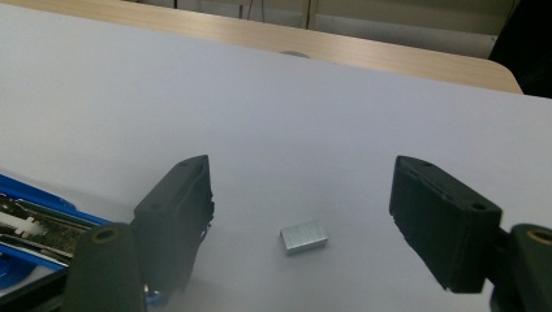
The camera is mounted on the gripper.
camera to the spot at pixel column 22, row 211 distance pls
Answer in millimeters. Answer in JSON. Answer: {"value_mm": 129}
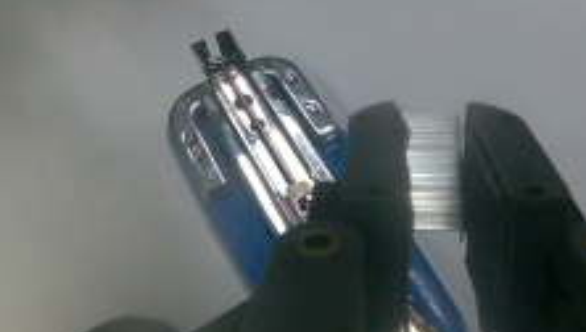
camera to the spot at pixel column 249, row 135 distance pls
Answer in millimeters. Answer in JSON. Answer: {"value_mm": 200}
